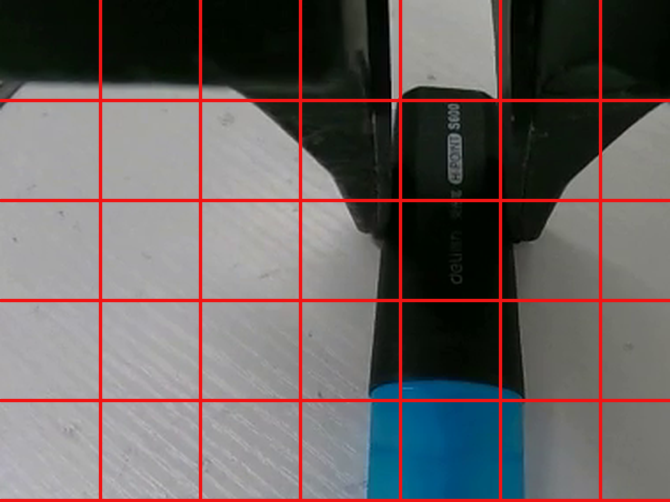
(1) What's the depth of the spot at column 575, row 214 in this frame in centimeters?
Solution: Approximately 14.8 centimetres.
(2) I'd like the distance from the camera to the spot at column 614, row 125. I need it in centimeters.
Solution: 8.6 centimetres from the camera.
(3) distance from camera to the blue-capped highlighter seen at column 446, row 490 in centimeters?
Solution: Estimated at 10.4 centimetres.
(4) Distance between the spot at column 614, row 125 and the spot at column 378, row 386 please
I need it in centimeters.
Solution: The distance is about 6.0 centimetres.
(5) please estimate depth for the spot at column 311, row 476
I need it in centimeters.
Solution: 12.3 centimetres from the camera.
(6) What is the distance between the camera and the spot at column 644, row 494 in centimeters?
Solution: Somewhere near 11.5 centimetres.
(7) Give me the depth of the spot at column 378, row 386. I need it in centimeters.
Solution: About 12.0 centimetres from the camera.
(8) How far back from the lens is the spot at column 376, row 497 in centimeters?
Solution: It's 11.0 centimetres away.
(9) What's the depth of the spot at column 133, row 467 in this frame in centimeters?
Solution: I'd say 12.7 centimetres.
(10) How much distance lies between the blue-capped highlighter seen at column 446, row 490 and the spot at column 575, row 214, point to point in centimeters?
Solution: 7.3 centimetres
